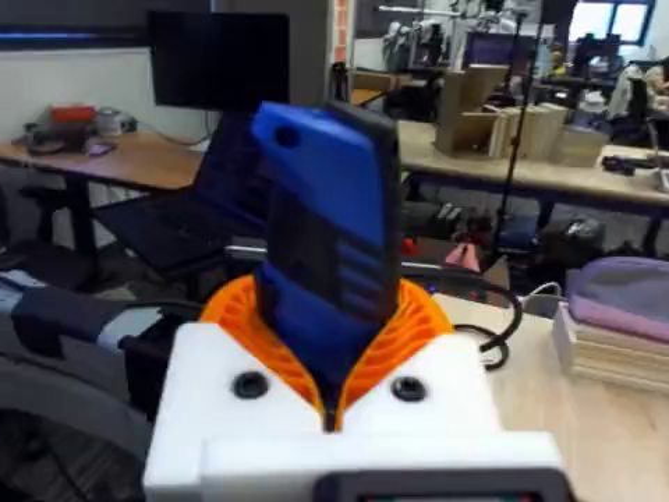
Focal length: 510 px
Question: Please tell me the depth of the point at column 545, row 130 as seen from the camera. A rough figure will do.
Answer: about 85 in

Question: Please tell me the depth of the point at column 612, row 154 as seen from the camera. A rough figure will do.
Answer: about 93 in

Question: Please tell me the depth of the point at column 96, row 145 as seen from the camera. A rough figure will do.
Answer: about 79 in

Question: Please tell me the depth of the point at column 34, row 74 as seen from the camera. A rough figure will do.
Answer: about 84 in

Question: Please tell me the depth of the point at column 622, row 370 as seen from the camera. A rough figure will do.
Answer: about 26 in

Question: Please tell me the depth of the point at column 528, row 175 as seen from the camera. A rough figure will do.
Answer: about 80 in

